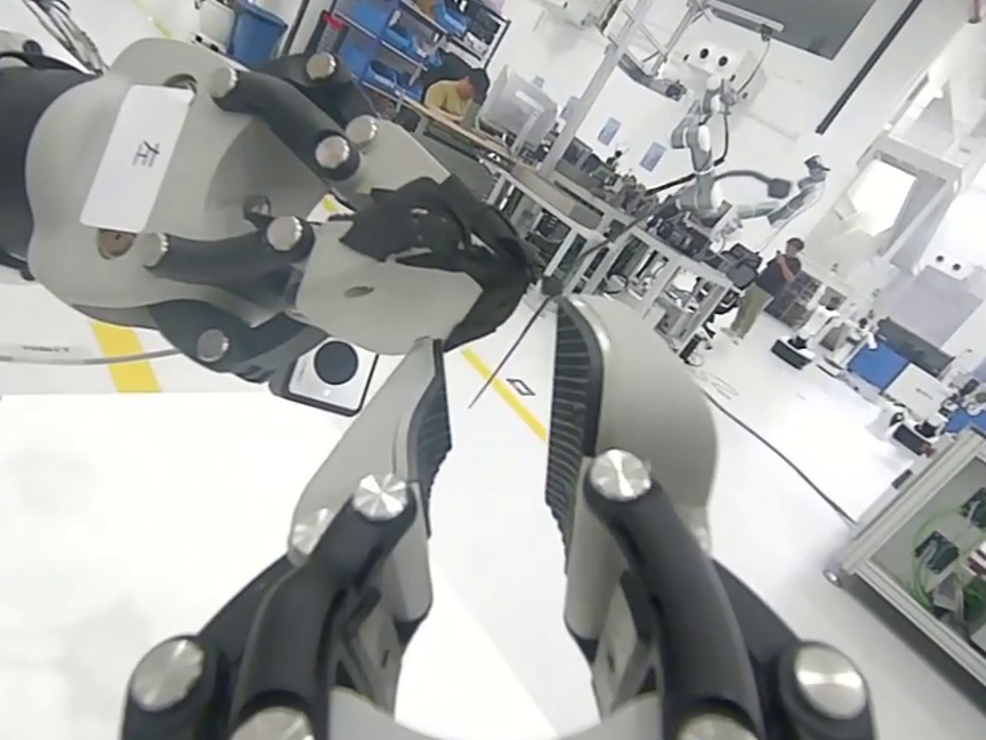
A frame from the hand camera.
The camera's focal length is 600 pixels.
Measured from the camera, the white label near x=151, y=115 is 14.4 centimeters away.
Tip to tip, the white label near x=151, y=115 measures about 3.8 centimeters.
